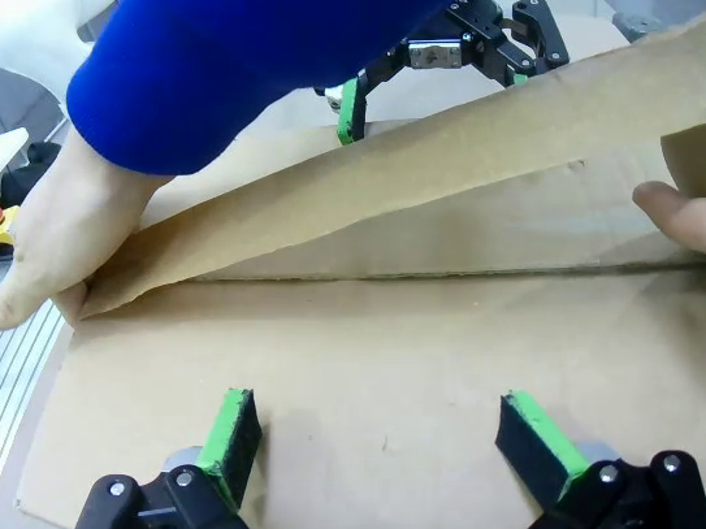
Given the point at [563, 29] and the point at [177, 397], return the one farther from the camera. Reply in plain English.
The point at [563, 29], it's more distant.

I'd like to know how much farther the point at [248, 304] is than the point at [428, 451] from where the camera is. A rough figure will do. Reply in plain English.
The point at [248, 304] is farther by 6 cm.

how far away is the point at [436, 424] from the camera in this shot
A rough figure will do. Reply in plain English.
I'd estimate 16 cm.

More than 8.4 cm between the camera and the point at [311, 326]? (yes/no)
yes

How distant is the point at [563, 29] from the point at [72, 428]? A rough figure will do. Reply in plain English.
Roughly 72 cm.

